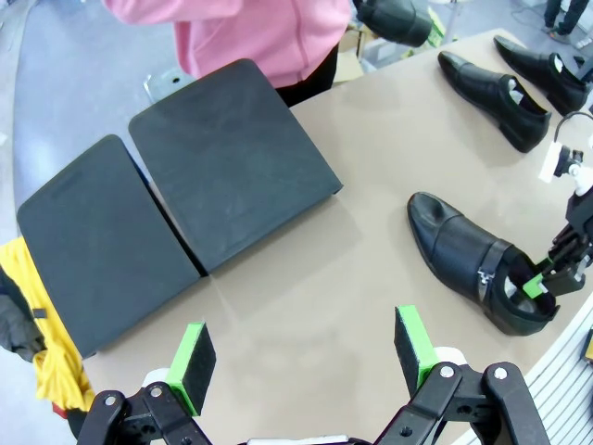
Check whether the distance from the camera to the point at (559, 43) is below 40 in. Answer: no
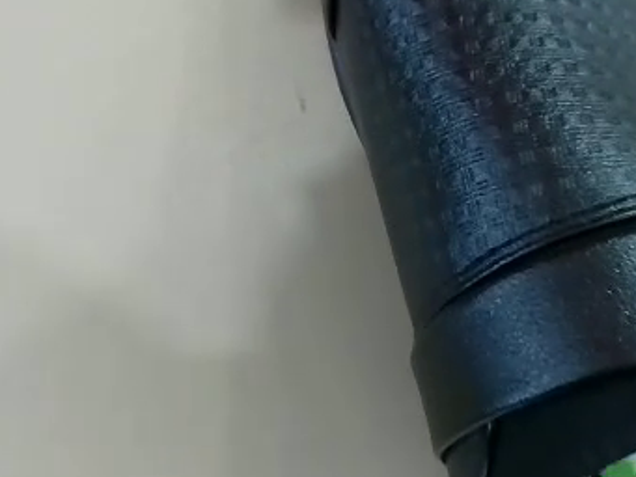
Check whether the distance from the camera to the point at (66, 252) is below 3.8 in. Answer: no
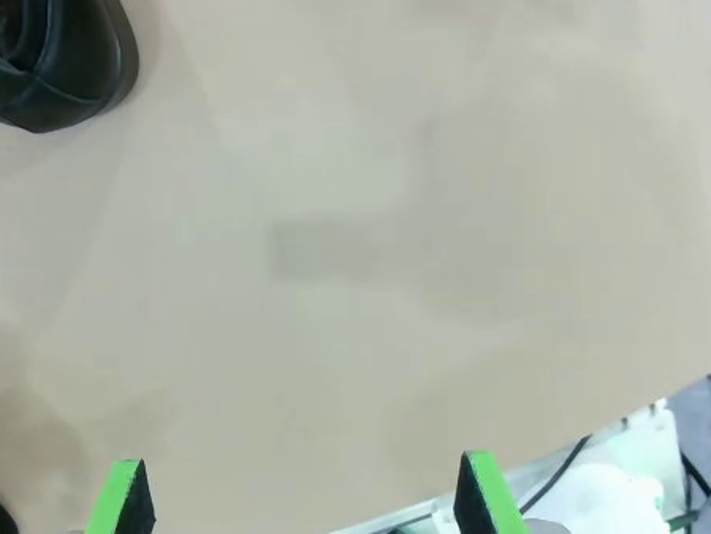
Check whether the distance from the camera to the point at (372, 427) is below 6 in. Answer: no
